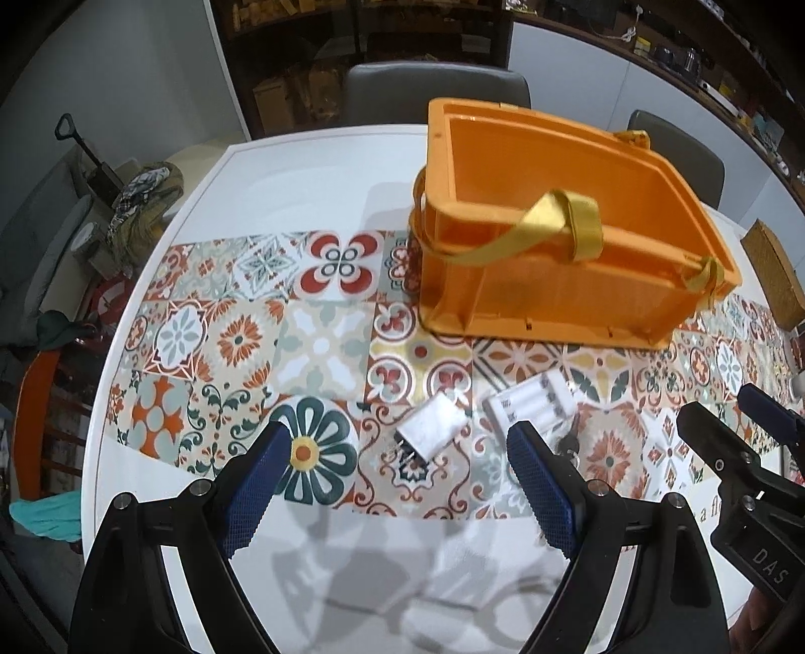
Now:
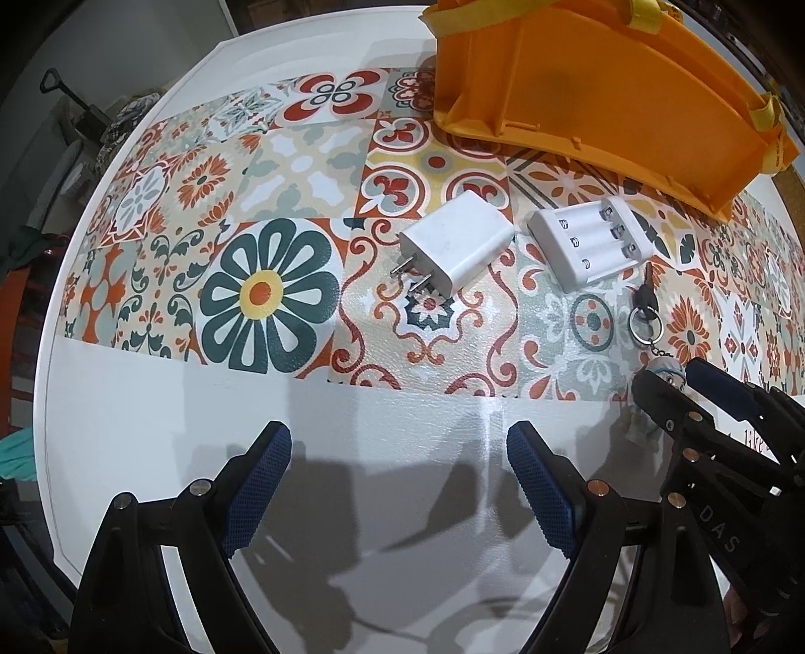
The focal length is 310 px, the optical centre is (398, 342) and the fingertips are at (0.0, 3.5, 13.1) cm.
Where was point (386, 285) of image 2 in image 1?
[386, 454]
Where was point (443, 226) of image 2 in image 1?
[421, 424]
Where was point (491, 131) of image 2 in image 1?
[462, 325]
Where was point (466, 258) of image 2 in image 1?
[436, 442]
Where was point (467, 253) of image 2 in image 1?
[437, 439]
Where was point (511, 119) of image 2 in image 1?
[478, 312]
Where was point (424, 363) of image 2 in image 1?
[410, 502]
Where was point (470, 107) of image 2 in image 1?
[447, 306]
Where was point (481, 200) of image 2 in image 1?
[447, 399]
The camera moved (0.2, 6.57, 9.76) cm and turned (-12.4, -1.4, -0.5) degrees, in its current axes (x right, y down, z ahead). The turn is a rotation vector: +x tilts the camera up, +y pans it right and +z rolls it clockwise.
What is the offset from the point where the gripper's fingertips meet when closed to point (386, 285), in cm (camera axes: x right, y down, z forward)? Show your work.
Match in image 1: (386, 454)
Lens distortion: too large to triangulate
Depth by eye ≈ 15.7 cm
Right of the camera = (x - centre x) × depth / focal length = (386 - 398) × 15.7 / 310 = -0.6 cm
Down from the camera = (y - centre y) × depth / focal length = (285 - 342) × 15.7 / 310 = -2.9 cm
Offset = (right, down, depth) - fingertips = (-0.6, -2.9, 15.7) - (0.0, 3.5, 13.1) = (-0.6, -6.4, 2.6) cm
Would the fingertips close on that exact spot? no
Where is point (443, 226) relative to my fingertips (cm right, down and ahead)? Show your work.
Match in image 1: (421, 424)
Lens distortion: too large to triangulate
Depth by eye ≈ 13.7 cm
Right of the camera ≈ 2.1 cm
Down from the camera ≈ -5.4 cm
Offset = (right, down, depth) - fingertips = (2.1, -5.4, 13.7) - (0.0, 3.5, 13.1) = (2.1, -8.9, 0.6) cm
Would the fingertips close on that exact spot? no
